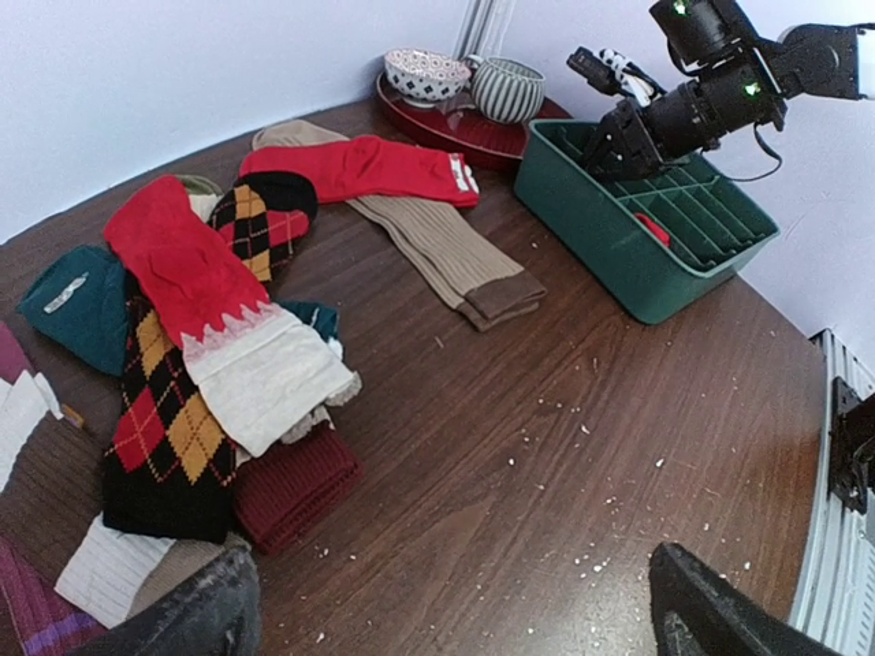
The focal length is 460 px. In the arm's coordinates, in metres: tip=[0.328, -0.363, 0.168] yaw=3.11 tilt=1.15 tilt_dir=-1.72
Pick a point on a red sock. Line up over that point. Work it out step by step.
Red sock: at (369, 164)
Going straight down, the gripper lands at: (381, 626)
Gap right in the picture ≈ -0.055 m
Gap up in the picture ≈ 0.367 m
Picture right, in the arm's axes = (cos(yaw), sin(yaw)) = (cos(3.11), sin(3.11)) = (-1.000, 0.032)
Picture up, in the arm's axes = (-sin(yaw), cos(yaw)) = (-0.032, -1.000)
Move = gap right · picture right + gap up · picture up = -0.055 · (-1.000, 0.032) + 0.367 · (-0.032, -1.000) = (0.043, -0.369) m
Goal = tip + move = (0.328, -0.363) + (0.043, -0.369) = (0.371, -0.732) m
Length of the move = √(0.043² + (-0.369)²) = 0.371 m
Lined up before moving (within 0.02 m)? 0.371 ≥ 0.02, so no
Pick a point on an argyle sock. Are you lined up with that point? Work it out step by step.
Argyle sock: at (168, 465)
Going straight down, the gripper lands at: (381, 626)
Gap right in the picture ≈ -0.127 m
Gap up in the picture ≈ 0.064 m
Picture right, in the arm's axes = (cos(yaw), sin(yaw)) = (cos(3.11), sin(3.11)) = (-1.000, 0.032)
Picture up, in the arm's axes = (-sin(yaw), cos(yaw)) = (-0.032, -1.000)
Move = gap right · picture right + gap up · picture up = -0.127 · (-1.000, 0.032) + 0.064 · (-0.032, -1.000) = (0.125, -0.068) m
Goal = tip + move = (0.328, -0.363) + (0.125, -0.068) = (0.453, -0.431) m
Length of the move = √(0.125² + (-0.068)²) = 0.142 m
Lined up (within 0.02 m)? 0.142 ≥ 0.02, so no
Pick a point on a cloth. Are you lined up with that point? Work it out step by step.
Cloth: at (287, 488)
Going straight down, the gripper lands at: (381, 626)
Gap right in the picture ≈ -0.057 m
Gap up in the picture ≈ 0.065 m
Picture right, in the arm's axes = (cos(yaw), sin(yaw)) = (cos(3.11), sin(3.11)) = (-1.000, 0.032)
Picture up, in the arm's axes = (-sin(yaw), cos(yaw)) = (-0.032, -1.000)
Move = gap right · picture right + gap up · picture up = -0.057 · (-1.000, 0.032) + 0.065 · (-0.032, -1.000) = (0.055, -0.067) m
Goal = tip + move = (0.328, -0.363) + (0.055, -0.067) = (0.383, -0.430) m
Length of the move = √(0.055² + (-0.067)²) = 0.087 m
Lined up (within 0.02 m)? 0.087 ≥ 0.02, so no
